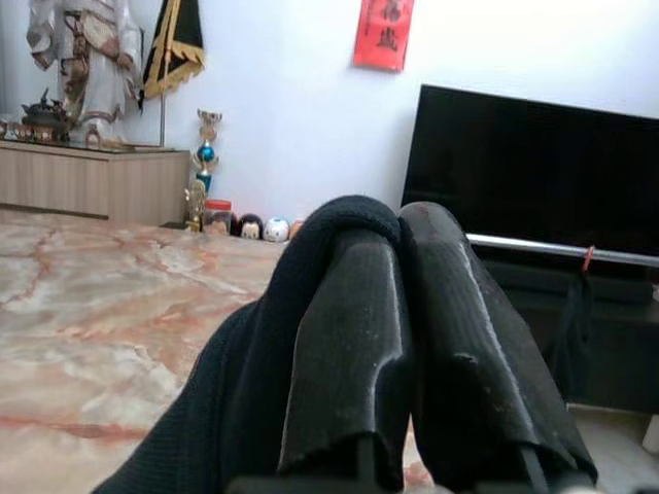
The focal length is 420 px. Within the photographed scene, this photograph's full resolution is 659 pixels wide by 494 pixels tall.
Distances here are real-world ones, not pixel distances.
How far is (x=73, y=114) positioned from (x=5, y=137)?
0.298m

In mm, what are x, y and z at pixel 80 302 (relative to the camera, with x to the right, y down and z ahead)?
(-319, 74, 530)

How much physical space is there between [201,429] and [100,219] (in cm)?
102.2

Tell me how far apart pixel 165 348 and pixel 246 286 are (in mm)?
224

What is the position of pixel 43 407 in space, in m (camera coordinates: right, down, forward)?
(-0.230, 0.131, 0.333)

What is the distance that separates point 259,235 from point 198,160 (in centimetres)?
36.1

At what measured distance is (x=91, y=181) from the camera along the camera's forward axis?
1.037 metres

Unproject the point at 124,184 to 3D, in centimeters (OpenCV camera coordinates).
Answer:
(-55.3, -15.9, 111.1)

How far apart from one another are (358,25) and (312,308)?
157.5 cm

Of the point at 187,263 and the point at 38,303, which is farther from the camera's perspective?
the point at 187,263

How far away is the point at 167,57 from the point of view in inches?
58.15

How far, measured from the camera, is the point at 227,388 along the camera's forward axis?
0.325ft

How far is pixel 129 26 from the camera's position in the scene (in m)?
1.368

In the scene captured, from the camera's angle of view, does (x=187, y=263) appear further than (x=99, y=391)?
Yes

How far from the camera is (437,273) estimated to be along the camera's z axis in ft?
0.231

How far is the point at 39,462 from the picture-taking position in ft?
0.912

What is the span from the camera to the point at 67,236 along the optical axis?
2.699ft

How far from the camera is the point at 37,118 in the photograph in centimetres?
114.5

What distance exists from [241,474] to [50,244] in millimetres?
833

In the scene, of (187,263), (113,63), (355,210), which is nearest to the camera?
(355,210)

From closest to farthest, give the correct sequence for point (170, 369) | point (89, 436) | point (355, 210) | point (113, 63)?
point (355, 210)
point (89, 436)
point (170, 369)
point (113, 63)

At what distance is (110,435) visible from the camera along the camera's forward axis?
1.016ft
